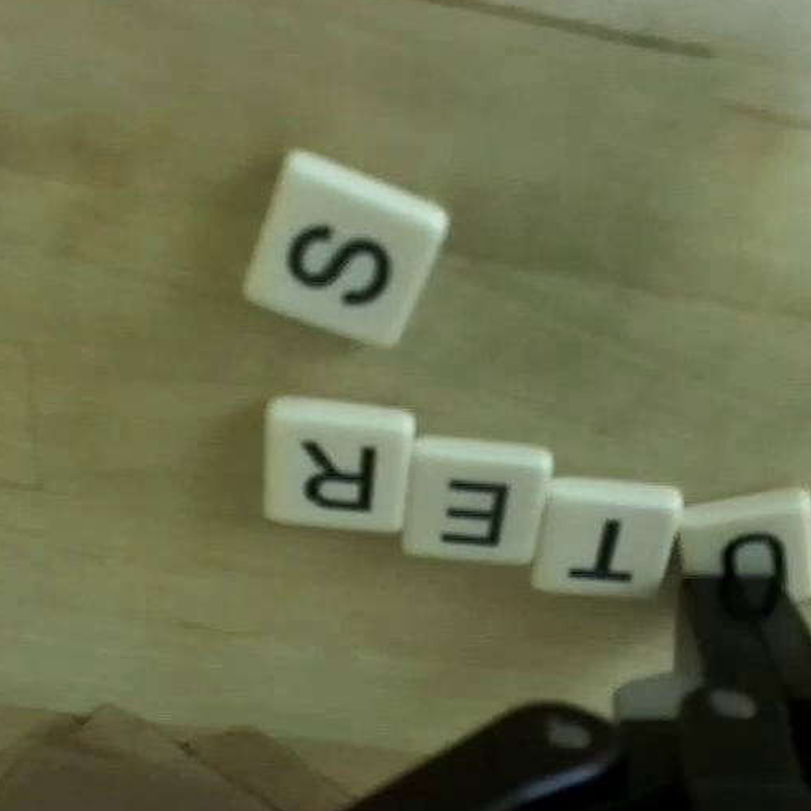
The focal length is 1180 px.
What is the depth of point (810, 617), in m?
0.181
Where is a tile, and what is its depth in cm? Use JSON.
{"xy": [351, 231], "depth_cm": 13.1}
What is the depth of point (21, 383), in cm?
14.8
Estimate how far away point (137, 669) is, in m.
0.184
